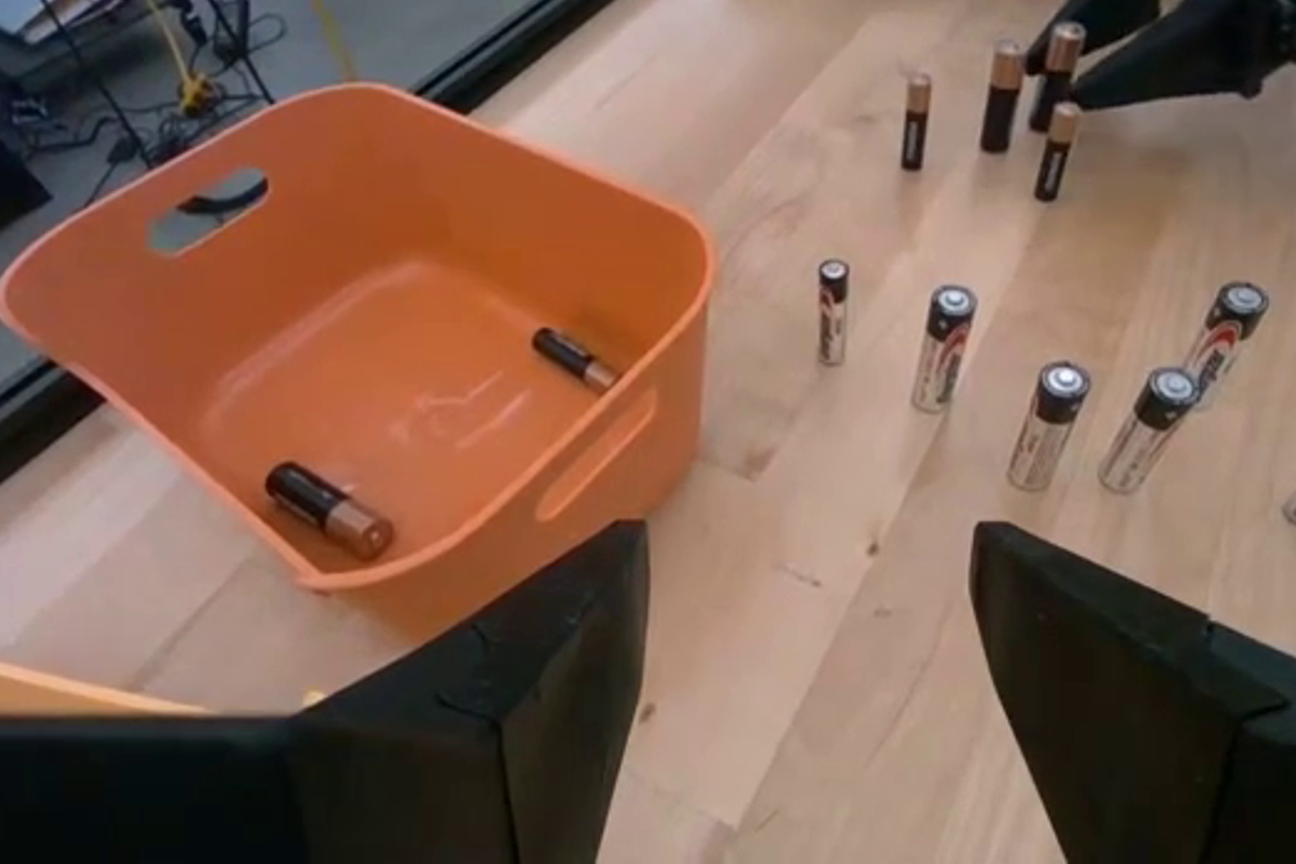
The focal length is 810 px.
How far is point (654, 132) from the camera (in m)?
0.407
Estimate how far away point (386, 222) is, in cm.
33.2
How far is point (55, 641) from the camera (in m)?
0.255
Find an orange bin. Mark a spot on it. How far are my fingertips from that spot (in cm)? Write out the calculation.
Where the fingertips would meet: pixel (821, 566), depth ~ 11.0 cm
Orange bin: pixel (371, 371), depth ~ 31.5 cm
Ahead = object depth - fingertip depth = 31.5 - 11.0 = 20.5 cm
Right of the fingertips ~ -15.7 cm
Down from the fingertips ~ -4.1 cm
Straight-line distance = sqrt(ahead**2 + right**2 + down**2) = sqrt(20.5**2 + (-15.7)**2 + (-4.1)**2) = 26.1 cm
